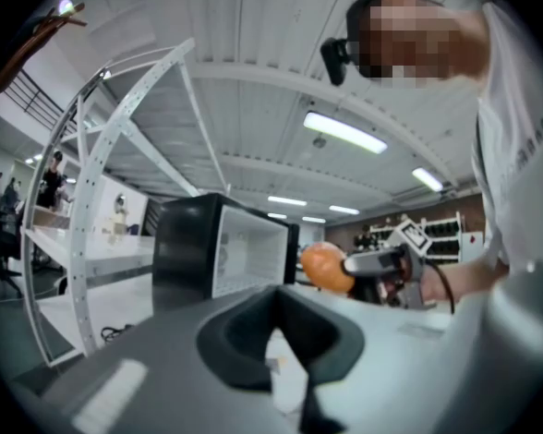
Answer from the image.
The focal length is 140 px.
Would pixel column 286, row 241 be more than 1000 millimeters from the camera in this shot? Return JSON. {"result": false}
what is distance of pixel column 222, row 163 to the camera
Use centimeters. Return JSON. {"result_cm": 289.3}
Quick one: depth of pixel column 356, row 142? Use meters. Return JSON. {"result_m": 1.488}
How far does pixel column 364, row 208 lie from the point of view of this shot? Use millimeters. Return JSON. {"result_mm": 4541}
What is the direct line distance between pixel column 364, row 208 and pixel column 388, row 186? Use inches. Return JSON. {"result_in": 62.1}
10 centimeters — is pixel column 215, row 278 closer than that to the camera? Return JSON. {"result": false}
